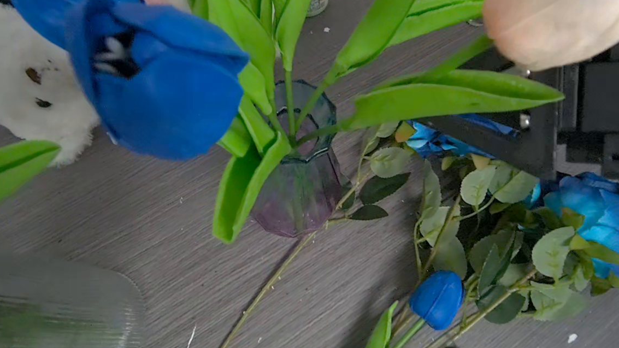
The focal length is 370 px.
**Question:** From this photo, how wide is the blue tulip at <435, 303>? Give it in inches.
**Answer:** roughly 1.7 inches

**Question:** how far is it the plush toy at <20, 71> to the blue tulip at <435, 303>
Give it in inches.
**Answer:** roughly 15.3 inches

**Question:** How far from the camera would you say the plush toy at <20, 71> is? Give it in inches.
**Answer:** roughly 12.3 inches

